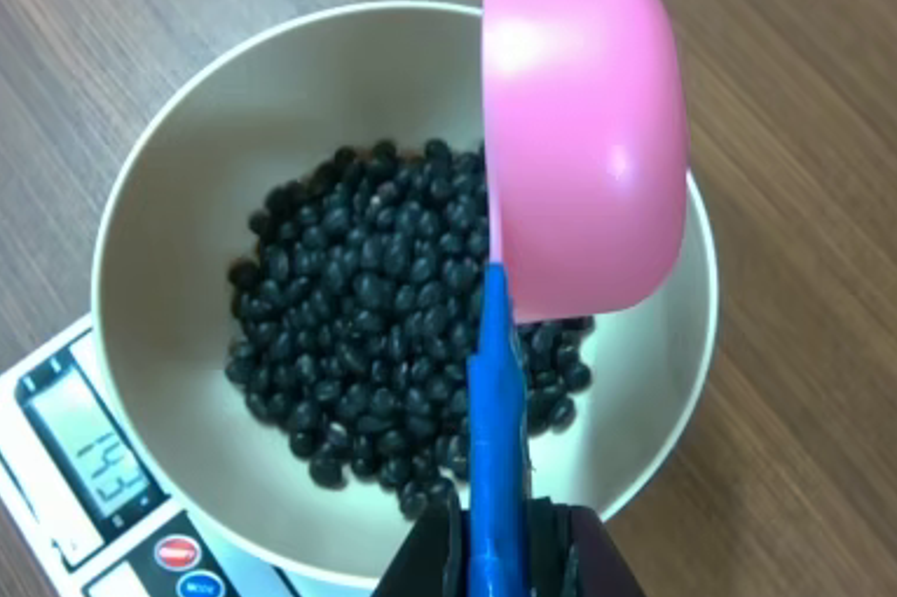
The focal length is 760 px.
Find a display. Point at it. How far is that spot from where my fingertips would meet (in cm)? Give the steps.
Where the fingertips would meet: at (512, 544), depth ≈ 9.5 cm
Display: at (104, 464), depth ≈ 25.7 cm
Ahead = object depth − fingertip depth = 25.7 − 9.5 = 16.2 cm
Right of the fingertips ≈ -14.0 cm
Down from the fingertips ≈ 3.3 cm
Distance = √(ahead² + right² + down²) = √(16.2² + (-14.0)² + 3.3²) = 21.7 cm
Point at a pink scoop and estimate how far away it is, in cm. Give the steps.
Location: (581, 94)
Edges: (487, 140), (684, 128)
Apparent span = √((684 − 487)² + (140 − 128)²) = 197 px
Real span ≈ 3.3 cm
Depth = focal length × real span ÷ apparent span = 760 × 3.3 ÷ 197 = 12.7 cm
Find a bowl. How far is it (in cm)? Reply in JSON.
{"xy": [359, 76], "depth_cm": 25.0}
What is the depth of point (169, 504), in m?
0.254
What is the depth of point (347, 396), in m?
0.239
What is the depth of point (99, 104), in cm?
32.2
